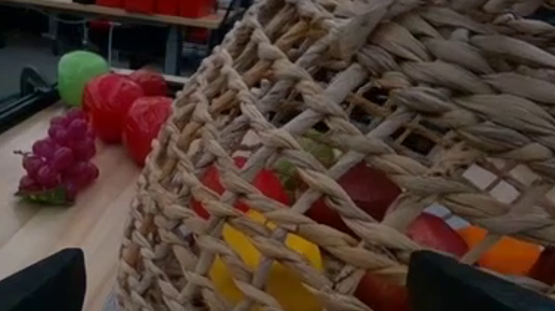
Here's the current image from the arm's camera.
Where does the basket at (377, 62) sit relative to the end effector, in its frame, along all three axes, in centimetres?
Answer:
4.1 cm to the right / 4.2 cm up / 5.7 cm forward
